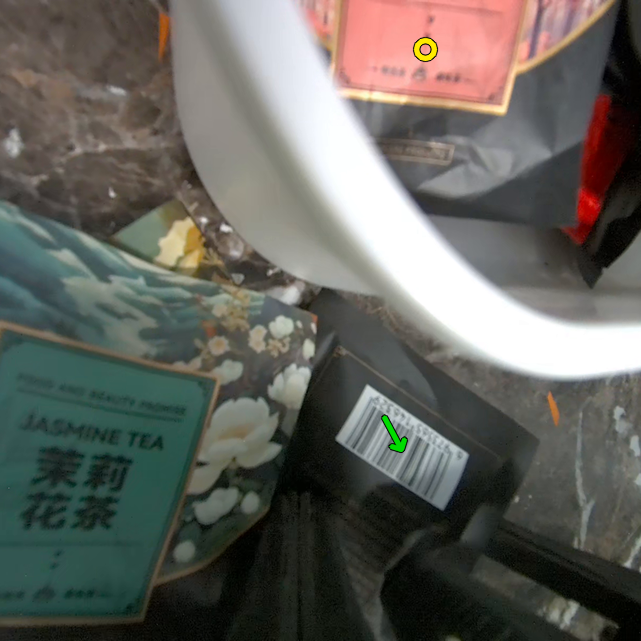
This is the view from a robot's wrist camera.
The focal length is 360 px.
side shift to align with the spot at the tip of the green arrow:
Right: 0.9 in.
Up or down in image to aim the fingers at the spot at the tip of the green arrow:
Up.
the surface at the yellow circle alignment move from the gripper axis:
Right: 0.9 in, up: 3.9 in.
